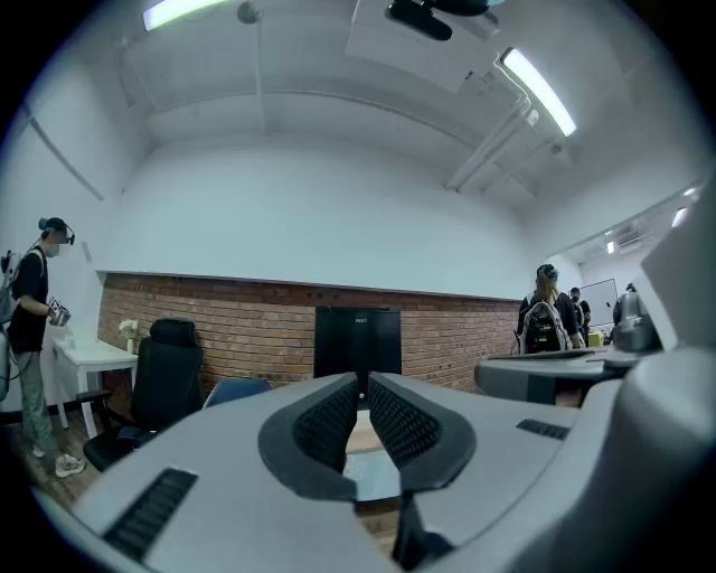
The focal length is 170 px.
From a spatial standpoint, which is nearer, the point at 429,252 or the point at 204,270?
the point at 204,270

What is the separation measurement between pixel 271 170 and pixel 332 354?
1614 millimetres

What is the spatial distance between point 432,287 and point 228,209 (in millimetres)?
1797

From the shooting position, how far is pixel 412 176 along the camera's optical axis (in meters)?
1.68

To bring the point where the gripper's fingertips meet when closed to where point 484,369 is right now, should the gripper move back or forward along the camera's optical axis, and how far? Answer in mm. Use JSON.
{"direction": "forward", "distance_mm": 22}

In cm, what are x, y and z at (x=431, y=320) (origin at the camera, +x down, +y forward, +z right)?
(29.3, 143.8, 64.1)

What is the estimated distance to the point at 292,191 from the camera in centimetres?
124.9

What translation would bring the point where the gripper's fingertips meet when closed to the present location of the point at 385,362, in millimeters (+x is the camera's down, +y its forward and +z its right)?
(302, 657, 114)

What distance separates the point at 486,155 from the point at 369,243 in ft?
5.49

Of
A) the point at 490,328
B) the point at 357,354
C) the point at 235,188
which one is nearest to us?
the point at 357,354

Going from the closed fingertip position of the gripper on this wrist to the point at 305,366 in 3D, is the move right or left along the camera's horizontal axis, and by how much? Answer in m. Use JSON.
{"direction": "left", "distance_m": 0.387}

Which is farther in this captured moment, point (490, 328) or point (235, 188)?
point (490, 328)

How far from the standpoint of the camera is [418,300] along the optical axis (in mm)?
1454

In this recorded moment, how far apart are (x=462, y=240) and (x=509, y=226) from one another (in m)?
1.41

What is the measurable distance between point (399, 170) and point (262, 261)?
5.573ft

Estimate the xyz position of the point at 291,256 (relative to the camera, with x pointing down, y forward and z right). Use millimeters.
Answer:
(-220, 1127, -480)

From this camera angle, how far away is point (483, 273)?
5.260 feet

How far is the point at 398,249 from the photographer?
1.38m

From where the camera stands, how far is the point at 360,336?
2.515 ft

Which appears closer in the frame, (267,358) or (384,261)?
(267,358)

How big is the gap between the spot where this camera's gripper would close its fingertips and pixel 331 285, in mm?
1087

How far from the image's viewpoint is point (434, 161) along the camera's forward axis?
1.77 metres

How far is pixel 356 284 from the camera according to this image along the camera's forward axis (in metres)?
1.21

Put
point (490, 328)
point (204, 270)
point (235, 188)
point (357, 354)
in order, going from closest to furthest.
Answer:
point (357, 354) < point (204, 270) < point (235, 188) < point (490, 328)

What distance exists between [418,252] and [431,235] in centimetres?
26.8

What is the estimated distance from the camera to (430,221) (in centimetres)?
156.0

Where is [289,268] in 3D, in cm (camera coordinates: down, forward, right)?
(-13.8, 110.6, -48.5)
